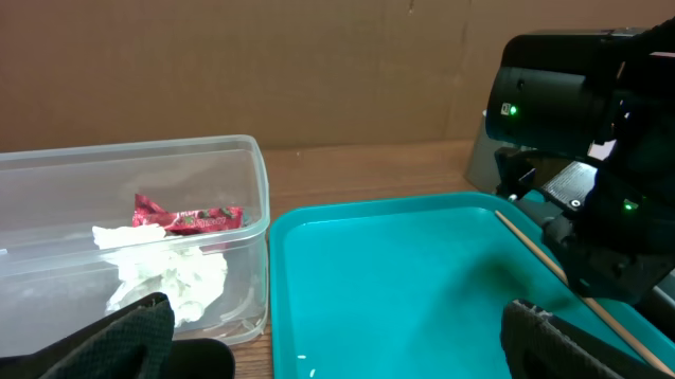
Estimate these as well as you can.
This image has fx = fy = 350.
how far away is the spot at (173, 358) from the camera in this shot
Roughly 22.6 centimetres
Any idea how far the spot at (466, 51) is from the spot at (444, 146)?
Roughly 16.5 centimetres
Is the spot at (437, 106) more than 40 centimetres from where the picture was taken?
Yes
